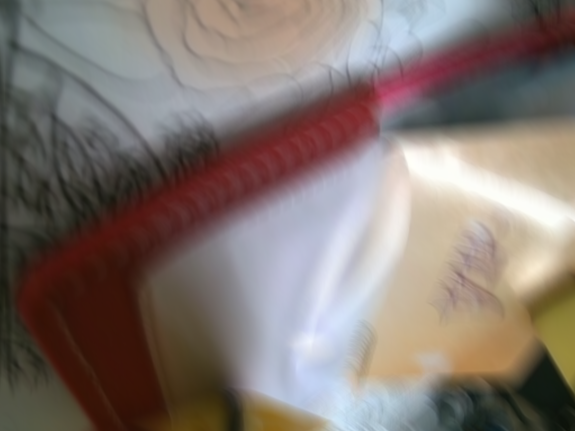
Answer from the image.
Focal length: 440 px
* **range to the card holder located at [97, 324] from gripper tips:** 5cm
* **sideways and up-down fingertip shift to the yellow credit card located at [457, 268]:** 5cm to the right and 3cm up
